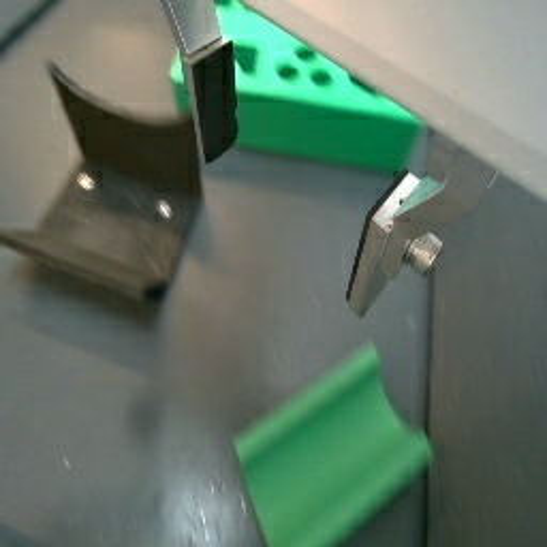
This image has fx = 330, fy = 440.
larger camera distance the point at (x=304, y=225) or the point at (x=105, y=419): The point at (x=304, y=225)
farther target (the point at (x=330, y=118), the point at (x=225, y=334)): The point at (x=330, y=118)
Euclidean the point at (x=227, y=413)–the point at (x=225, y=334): 4.5 centimetres
